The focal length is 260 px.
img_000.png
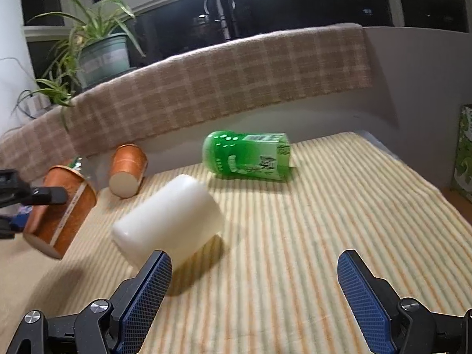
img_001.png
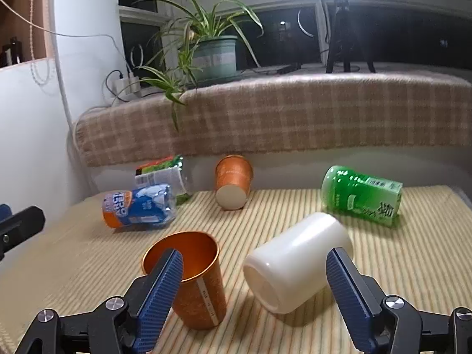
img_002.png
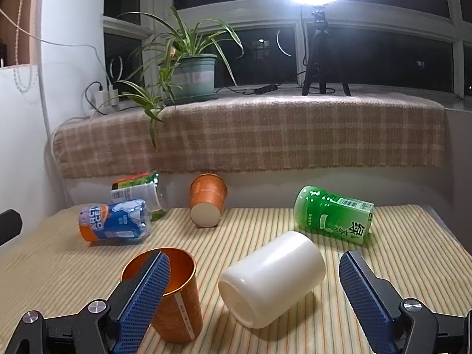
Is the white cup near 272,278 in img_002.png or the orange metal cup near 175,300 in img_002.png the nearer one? Pretty sure it's the orange metal cup.
